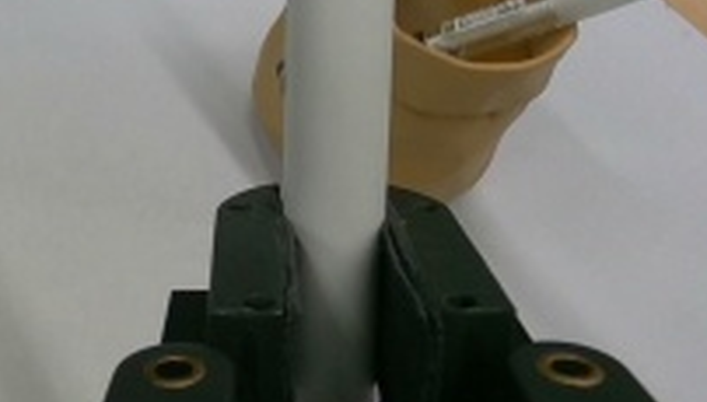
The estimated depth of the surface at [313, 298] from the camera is 9.0 cm.
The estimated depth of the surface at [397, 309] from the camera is 8.4 cm.
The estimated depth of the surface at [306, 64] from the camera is 7.7 cm.
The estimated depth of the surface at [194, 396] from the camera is 6.3 cm.
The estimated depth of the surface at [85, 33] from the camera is 26.8 cm.
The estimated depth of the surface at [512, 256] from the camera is 26.6 cm.
